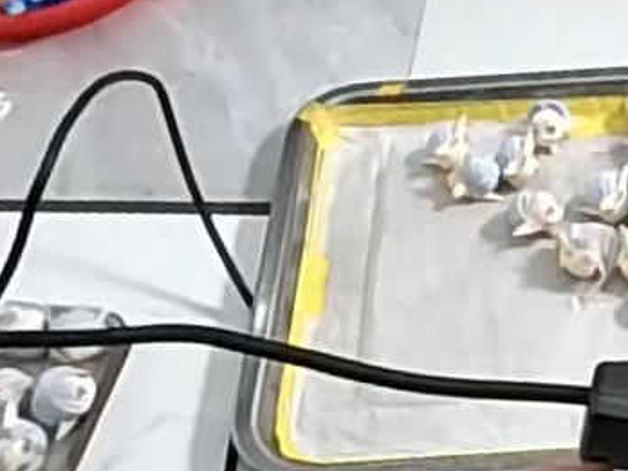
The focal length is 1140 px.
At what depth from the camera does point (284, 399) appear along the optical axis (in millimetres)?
555

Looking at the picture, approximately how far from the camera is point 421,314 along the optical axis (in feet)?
1.88

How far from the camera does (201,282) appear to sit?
0.62 meters

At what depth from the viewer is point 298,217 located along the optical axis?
0.62 m

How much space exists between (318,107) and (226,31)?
12.9 centimetres

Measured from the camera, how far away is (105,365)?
588 mm

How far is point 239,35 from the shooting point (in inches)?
29.97

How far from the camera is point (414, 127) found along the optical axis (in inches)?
26.27

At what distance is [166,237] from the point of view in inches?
24.93

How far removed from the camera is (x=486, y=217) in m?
0.61

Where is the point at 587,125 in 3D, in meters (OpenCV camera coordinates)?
(0.156, -0.063, 0.639)

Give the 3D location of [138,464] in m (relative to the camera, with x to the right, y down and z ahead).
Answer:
(-0.077, 0.103, 0.559)

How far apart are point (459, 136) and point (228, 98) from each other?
0.16 metres

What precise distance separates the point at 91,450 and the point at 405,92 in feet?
0.85

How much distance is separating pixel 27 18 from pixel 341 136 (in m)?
0.26

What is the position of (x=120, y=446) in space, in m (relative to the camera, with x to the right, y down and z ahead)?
(-0.086, 0.096, 0.565)

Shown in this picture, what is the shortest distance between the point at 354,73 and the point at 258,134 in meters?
0.08
